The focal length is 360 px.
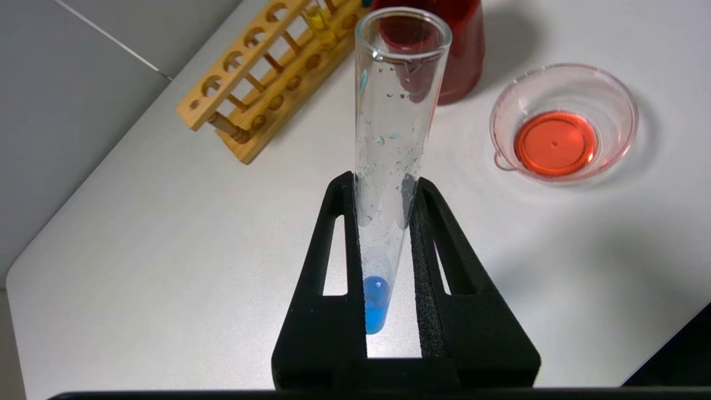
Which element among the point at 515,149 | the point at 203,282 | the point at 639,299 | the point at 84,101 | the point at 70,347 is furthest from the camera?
the point at 84,101

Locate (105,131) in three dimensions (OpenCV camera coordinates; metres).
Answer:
(-0.352, -0.093, 0.507)

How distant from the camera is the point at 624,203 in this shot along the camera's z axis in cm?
24.7

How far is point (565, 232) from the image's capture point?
25.6 centimetres

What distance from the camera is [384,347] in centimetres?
28.3

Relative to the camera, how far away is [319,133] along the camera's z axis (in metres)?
0.373

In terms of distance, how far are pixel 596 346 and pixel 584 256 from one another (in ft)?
0.191

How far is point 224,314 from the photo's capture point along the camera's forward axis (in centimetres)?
35.4

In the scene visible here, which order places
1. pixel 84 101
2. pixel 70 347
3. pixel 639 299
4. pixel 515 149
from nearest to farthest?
1. pixel 639 299
2. pixel 515 149
3. pixel 70 347
4. pixel 84 101

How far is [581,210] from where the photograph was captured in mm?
256

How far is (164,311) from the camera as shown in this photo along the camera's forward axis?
38.8cm

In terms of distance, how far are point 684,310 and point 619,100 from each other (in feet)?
0.490

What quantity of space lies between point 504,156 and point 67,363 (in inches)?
21.09

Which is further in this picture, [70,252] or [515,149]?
[70,252]

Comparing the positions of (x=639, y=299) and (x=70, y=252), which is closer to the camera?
(x=639, y=299)

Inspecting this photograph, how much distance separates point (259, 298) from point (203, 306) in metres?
0.070

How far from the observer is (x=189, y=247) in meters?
0.401

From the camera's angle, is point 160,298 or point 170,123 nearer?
point 160,298

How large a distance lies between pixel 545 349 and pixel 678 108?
0.635 ft

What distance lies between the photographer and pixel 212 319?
359 millimetres

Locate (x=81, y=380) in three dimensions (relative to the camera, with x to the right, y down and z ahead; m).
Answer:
(-0.311, 0.211, 0.409)

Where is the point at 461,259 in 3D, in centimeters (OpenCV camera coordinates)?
(2.8, 1.6, 9.2)

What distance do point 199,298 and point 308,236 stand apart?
0.459ft
